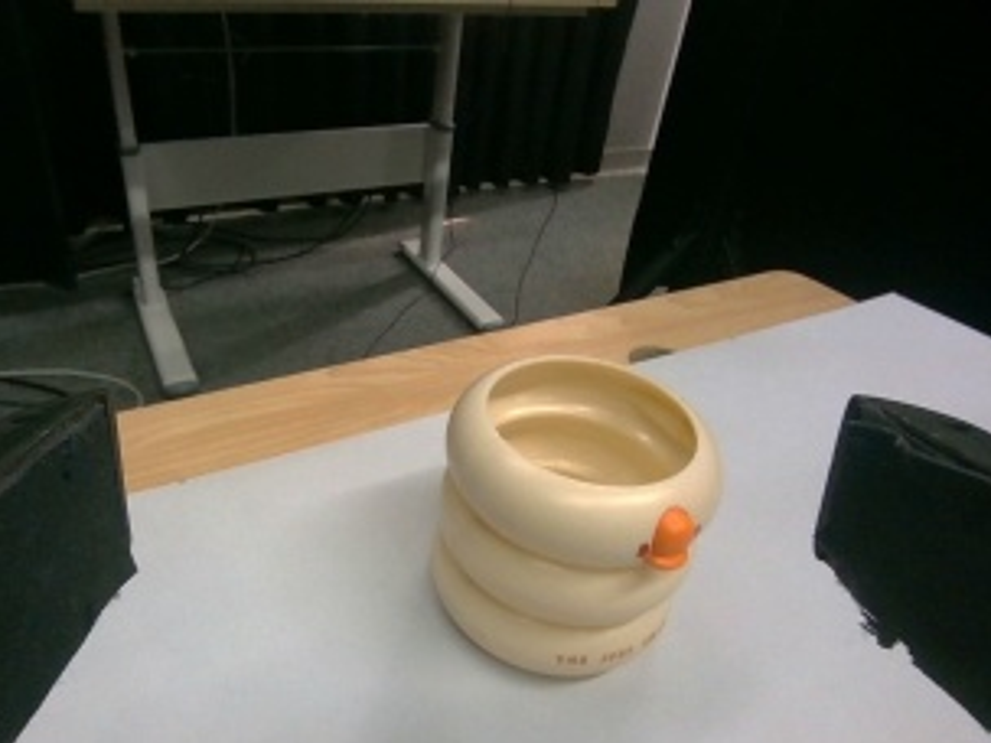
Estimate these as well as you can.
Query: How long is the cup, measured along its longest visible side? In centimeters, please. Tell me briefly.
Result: The physical length of the cup comes to roughly 12.8 centimetres.
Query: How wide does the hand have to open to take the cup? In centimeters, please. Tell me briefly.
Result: The cup measures 9.0 centimetres across.
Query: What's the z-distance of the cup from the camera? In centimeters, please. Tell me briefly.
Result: The cup lies at roughly 23.2 centimetres from the camera.
